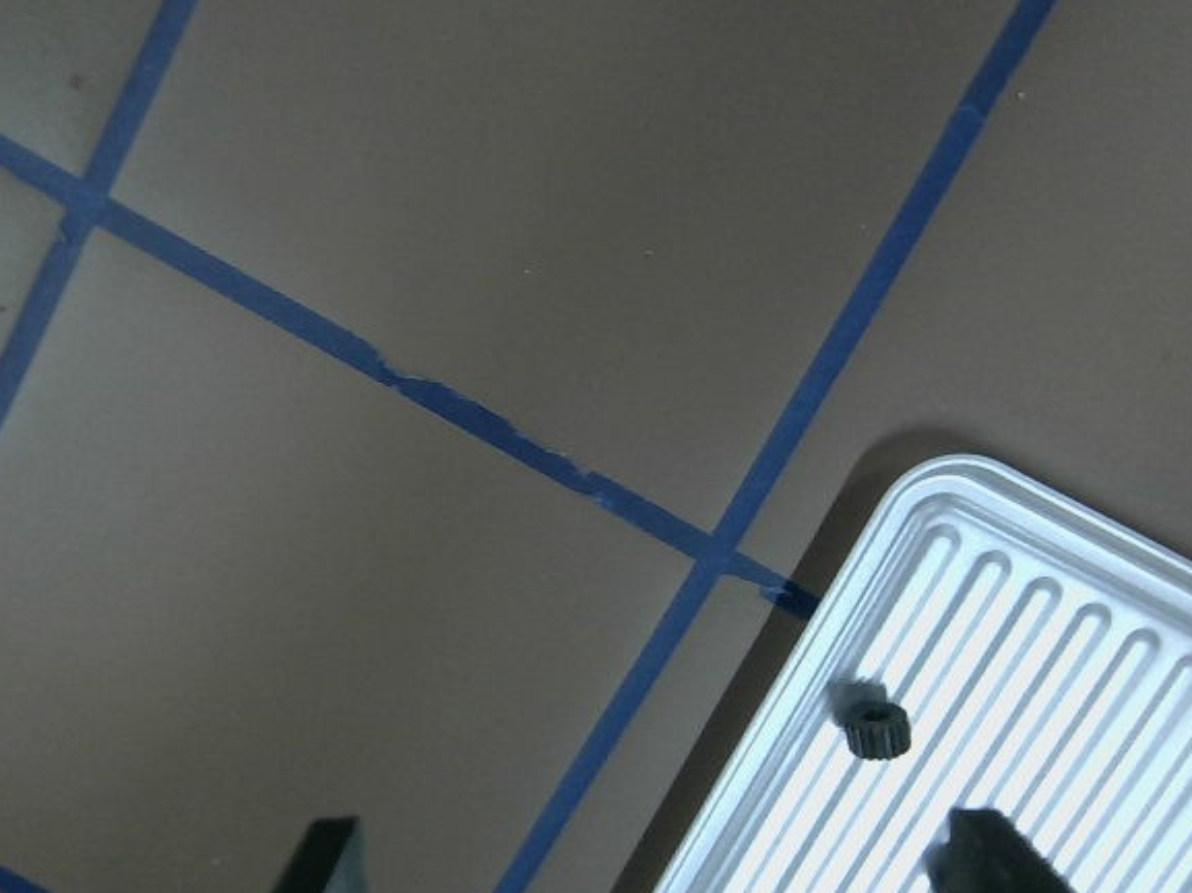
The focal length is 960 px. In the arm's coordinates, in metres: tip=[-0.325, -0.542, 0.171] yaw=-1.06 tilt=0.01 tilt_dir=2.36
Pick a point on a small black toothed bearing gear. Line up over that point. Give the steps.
Small black toothed bearing gear: at (874, 726)
Spot straight below the gripper: (621, 600)
Gap right in the picture ≈ 0.082 m
Gap up in the picture ≈ -0.040 m
Picture right, in the arm's axes = (cos(yaw), sin(yaw)) = (cos(-1.06), sin(-1.06)) = (0.489, -0.872)
Picture up, in the arm's axes = (-sin(yaw), cos(yaw)) = (0.872, 0.489)
Move = gap right * picture right + gap up * picture up = 0.082 * (0.489, -0.872) + (-0.040) * (0.872, 0.489) = (0.005, -0.091) m
New position = tip + move = (-0.325, -0.542) + (0.005, -0.091) = (-0.320, -0.633) m
Length of the move = sqrt(0.005^2 + (-0.091)^2) = 0.091 m
Lined up already (within 0.02 m)? 0.091 >= 0.02, so no
